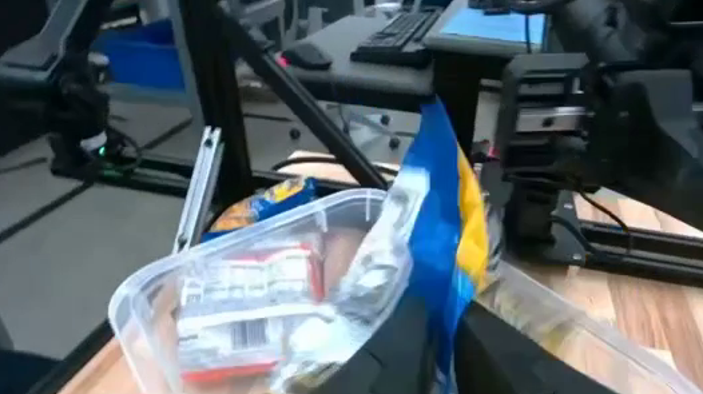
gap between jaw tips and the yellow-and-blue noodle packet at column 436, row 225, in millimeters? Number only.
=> 23
